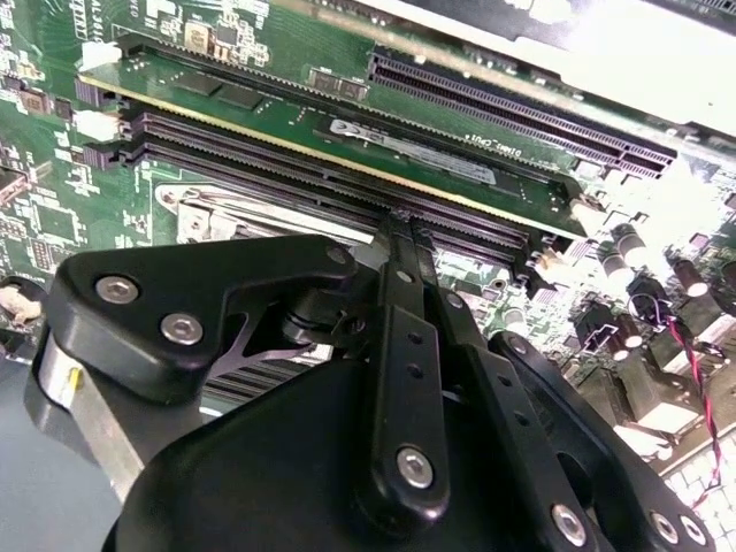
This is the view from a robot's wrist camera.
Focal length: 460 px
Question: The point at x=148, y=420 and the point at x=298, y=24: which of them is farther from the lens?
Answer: point at x=298, y=24

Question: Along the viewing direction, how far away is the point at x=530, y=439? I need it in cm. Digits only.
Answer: 7.7

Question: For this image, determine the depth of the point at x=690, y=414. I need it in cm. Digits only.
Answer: 16.3

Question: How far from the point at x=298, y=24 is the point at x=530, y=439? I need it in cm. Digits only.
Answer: 11.7

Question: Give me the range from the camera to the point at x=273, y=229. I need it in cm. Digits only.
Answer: 16.5

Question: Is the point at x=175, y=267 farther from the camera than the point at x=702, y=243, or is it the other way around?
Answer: point at x=702, y=243

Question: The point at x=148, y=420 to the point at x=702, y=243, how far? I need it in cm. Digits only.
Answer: 17.1

